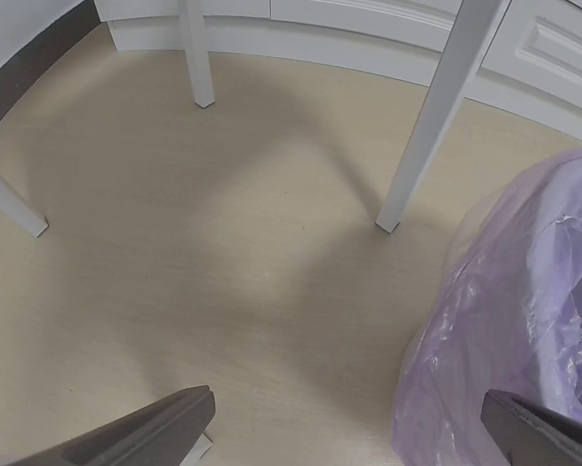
Work out how much farther pixel x=103, y=46 lies from the camera than pixel x=94, y=317 does. In mm, please. No need to be exact. Just the number.
325
Work out how much farther pixel x=173, y=42 lies from the camera than pixel x=531, y=92 does. In mm, please. No need to be exact. Just the number.
134
Work out how much farther pixel x=150, y=37 lies from the camera than pixel x=565, y=448 does. In mm, please. No need to be exact. Just the number.
542
How far is it from pixel x=173, y=42 over to pixel x=565, y=448 in mm? No need to be exact. Just the number.
787
Measure pixel x=150, y=37 to pixel x=531, y=92, straight line. In mm, please. No need to be exact. Just the number.
821
From this vantage point, how far off is pixel x=160, y=102 in mm? No need to be exact. Just the number.
508
